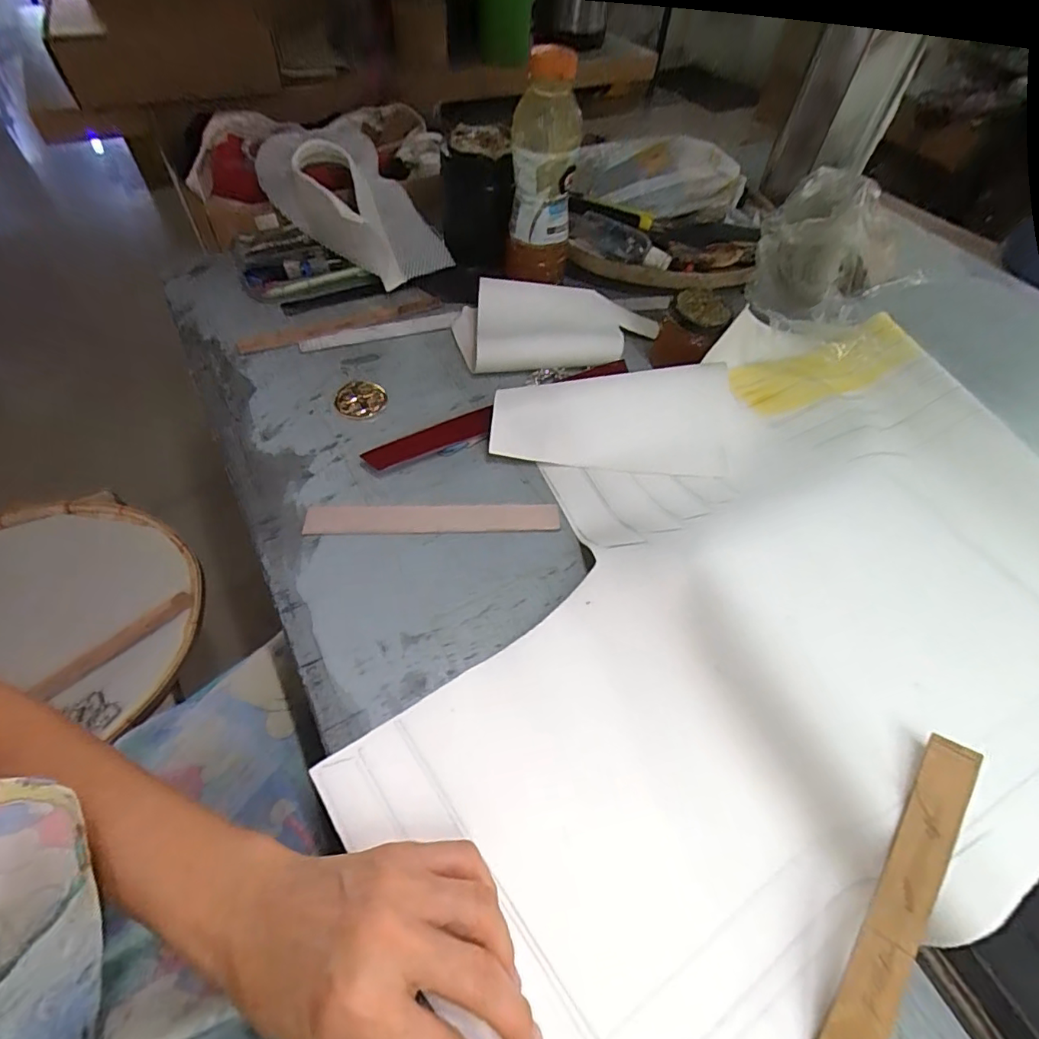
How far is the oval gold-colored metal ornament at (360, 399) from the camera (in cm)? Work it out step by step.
Edges: (334, 400), (387, 400)
Physical size ≈ 4.9 cm
Size in the image = 387 − 334 = 53 px
Focal length ≈ 530 px
Depth = focal length × physical size / size in the image = 530 × 4.9 / 53 = 49.0 cm
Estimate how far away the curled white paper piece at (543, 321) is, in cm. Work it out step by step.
Edges: (451, 326), (658, 326)
Physical size ≈ 21.2 cm
Size in the image = 658 − 451 = 207 px
Depth = focal length × physical size / size in the image = 530 × 21.2 / 207 = 54.3 cm
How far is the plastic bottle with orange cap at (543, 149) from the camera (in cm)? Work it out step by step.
Edges: (551, 44), (540, 282)
Physical size ≈ 23.3 cm
Size in the image = √((551 − 540)² + (282 − 44)²) = 238 px
Depth = focal length × physical size / size in the image = 530 × 23.3 / 238 = 51.9 cm
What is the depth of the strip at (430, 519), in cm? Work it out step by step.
Edges: (304, 520), (560, 519)
Physical size ≈ 20.1 cm
Size in the image = √((560 − 304)² + (520 − 519)²) = 256 px
Depth = focal length × physical size / size in the image = 530 × 20.1 / 256 = 41.6 cm
